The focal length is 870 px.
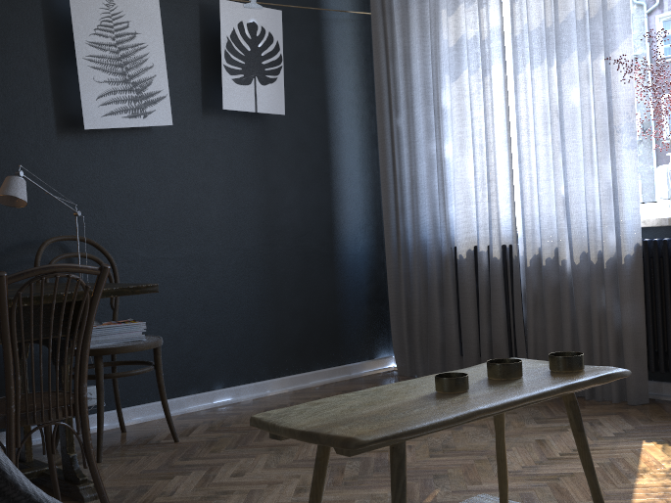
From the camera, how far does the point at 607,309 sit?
3.95m

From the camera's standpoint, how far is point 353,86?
17.1ft

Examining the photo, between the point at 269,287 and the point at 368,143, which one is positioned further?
the point at 368,143

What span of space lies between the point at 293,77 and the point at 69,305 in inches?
93.2

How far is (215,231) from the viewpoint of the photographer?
453cm

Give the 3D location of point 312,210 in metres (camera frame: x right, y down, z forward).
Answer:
(-0.13, -0.23, 4.97)

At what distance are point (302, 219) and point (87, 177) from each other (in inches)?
51.1

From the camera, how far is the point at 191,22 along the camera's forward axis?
4467 mm

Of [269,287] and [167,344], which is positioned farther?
[269,287]

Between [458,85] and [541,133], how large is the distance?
621mm

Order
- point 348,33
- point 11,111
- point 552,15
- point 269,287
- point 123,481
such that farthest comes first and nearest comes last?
point 348,33, point 269,287, point 552,15, point 11,111, point 123,481

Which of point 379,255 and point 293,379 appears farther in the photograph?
point 379,255

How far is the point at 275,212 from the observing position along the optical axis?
480cm

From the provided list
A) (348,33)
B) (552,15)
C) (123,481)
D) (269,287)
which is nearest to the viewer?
(123,481)

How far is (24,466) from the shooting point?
10.8 feet

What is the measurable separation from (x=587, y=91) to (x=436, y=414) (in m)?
2.89

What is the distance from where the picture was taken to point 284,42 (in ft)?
16.0

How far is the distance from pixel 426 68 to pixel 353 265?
4.02 ft

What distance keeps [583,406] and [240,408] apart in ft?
5.46

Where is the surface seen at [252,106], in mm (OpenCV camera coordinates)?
(-439, -766, 4572)

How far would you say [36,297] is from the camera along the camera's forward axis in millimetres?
2626

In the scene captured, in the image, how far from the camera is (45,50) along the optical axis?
396 centimetres

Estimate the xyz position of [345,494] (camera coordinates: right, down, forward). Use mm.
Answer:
(32, 795, 2840)
